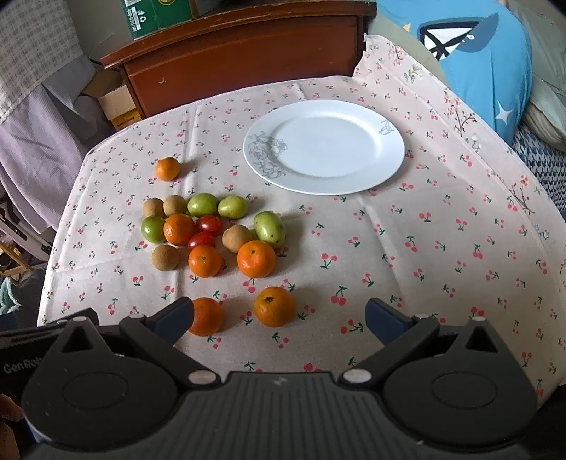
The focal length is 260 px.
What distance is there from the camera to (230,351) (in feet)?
0.642

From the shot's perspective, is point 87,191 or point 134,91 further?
point 134,91

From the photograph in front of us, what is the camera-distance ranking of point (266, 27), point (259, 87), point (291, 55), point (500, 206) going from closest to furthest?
1. point (500, 206)
2. point (266, 27)
3. point (291, 55)
4. point (259, 87)

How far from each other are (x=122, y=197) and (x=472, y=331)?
0.396 metres

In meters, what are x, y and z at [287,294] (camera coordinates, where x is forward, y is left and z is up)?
(0.196, -0.006, -0.043)

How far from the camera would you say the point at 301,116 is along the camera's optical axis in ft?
1.182

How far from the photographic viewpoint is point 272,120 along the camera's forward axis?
0.354m

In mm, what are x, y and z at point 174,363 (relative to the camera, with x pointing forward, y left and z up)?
(61, 28, -34)

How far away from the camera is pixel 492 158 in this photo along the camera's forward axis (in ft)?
0.707

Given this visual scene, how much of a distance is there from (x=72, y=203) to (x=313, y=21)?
20.26 inches

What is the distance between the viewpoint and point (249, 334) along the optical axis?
0.664ft

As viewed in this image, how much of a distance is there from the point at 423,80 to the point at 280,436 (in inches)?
15.58

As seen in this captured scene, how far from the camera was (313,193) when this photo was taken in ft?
0.861

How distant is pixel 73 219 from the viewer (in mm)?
316

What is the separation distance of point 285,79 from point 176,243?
0.378 m

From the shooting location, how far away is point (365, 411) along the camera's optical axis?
0.144 feet

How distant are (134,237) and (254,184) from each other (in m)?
0.156

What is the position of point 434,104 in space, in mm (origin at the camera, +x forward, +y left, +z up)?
(275, -207, 179)

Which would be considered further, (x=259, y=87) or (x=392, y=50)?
(x=259, y=87)

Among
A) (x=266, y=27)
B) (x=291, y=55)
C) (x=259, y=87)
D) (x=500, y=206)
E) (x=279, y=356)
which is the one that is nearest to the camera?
(x=279, y=356)

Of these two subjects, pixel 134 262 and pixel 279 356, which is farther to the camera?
pixel 134 262

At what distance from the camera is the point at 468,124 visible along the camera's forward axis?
227mm

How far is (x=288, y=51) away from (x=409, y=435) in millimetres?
513
